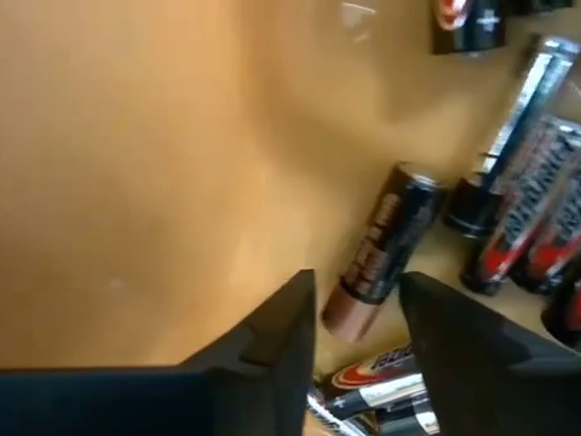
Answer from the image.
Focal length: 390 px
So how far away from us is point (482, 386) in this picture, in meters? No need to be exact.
0.06 meters
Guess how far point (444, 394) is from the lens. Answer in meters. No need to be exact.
0.08 meters
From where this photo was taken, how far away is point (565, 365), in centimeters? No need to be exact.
5 centimeters
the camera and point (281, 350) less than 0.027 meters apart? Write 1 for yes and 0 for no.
0
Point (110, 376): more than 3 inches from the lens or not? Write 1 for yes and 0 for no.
0
